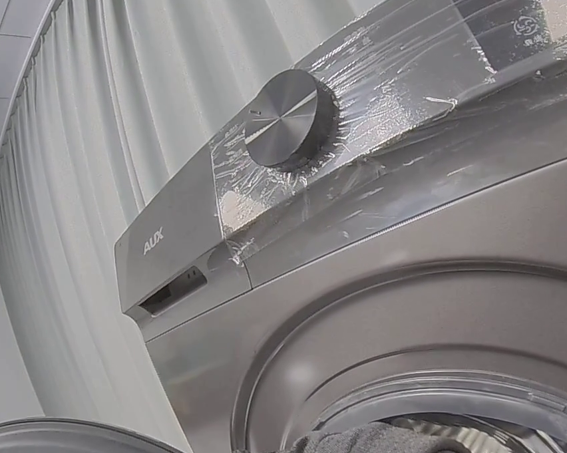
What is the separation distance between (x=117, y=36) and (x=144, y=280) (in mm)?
1473

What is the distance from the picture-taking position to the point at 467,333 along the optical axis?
16.3cm

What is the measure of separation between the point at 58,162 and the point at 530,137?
2211mm

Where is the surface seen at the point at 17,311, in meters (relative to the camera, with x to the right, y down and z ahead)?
(-2.695, 0.671, 3.020)

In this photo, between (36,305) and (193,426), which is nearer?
(193,426)

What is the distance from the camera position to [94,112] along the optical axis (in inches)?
59.42

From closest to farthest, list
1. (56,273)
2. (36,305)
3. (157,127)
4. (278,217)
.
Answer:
(278,217) → (157,127) → (56,273) → (36,305)

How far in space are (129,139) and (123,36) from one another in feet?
1.626

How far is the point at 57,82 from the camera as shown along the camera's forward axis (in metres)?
1.853

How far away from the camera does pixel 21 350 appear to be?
10.639 ft

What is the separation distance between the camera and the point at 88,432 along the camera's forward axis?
263mm

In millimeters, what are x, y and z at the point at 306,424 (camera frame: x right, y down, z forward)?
(15, 154, 242)

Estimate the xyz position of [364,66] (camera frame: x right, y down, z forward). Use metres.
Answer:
(0.041, -0.089, 0.187)

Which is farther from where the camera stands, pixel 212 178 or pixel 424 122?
pixel 212 178

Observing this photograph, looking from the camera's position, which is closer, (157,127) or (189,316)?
(189,316)

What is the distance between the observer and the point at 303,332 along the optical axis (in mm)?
235

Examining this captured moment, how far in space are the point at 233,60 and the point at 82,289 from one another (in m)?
1.427

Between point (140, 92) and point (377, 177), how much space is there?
132.5 cm

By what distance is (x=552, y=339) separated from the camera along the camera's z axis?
0.439ft

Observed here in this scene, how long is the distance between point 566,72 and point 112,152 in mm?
1542

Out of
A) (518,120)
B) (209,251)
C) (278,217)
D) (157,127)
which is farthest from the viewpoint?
(157,127)

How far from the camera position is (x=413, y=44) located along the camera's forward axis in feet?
0.552

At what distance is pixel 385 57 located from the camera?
0.178m
